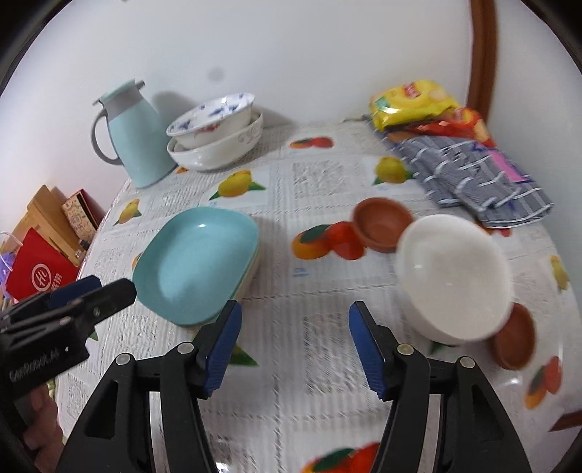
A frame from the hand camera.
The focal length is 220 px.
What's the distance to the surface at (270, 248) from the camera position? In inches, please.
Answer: 10.2 inches
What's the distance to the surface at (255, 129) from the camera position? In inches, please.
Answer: 13.4 inches
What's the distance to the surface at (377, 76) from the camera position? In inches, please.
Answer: 15.1 inches
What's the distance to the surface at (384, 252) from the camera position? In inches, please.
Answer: 8.8 inches
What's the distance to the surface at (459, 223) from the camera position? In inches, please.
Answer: 7.0 inches
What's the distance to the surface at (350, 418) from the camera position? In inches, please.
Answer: 5.7 inches
